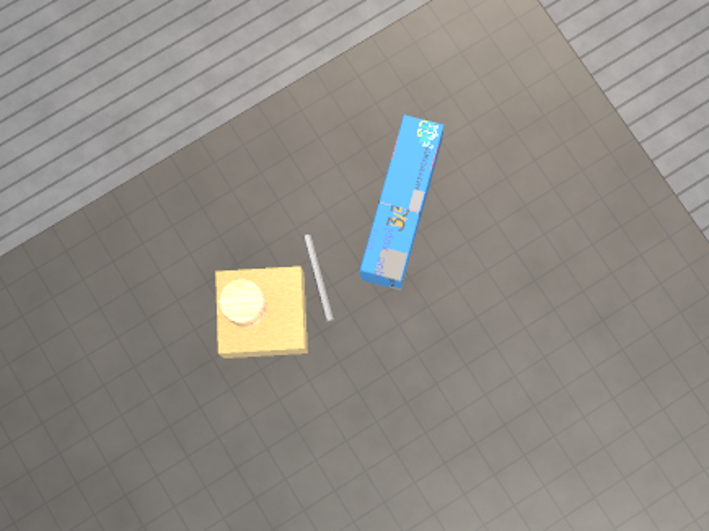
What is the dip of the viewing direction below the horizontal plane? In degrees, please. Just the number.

77

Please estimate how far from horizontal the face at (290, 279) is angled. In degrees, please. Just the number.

0

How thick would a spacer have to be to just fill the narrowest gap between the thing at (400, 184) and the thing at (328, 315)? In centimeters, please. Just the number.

3.2

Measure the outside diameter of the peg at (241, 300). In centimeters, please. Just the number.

3.5

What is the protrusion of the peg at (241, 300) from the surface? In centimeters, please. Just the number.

3.0

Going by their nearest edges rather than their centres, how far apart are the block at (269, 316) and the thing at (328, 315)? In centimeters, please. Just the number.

0.7

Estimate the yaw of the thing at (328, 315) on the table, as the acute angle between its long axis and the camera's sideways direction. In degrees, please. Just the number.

75

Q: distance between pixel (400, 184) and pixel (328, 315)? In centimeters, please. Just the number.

12.7

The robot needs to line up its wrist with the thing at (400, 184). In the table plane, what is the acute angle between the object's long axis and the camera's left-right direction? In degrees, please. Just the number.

74

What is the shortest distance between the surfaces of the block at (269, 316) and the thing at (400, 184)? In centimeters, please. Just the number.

4.9

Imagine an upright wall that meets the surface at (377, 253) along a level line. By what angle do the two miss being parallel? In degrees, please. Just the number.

90

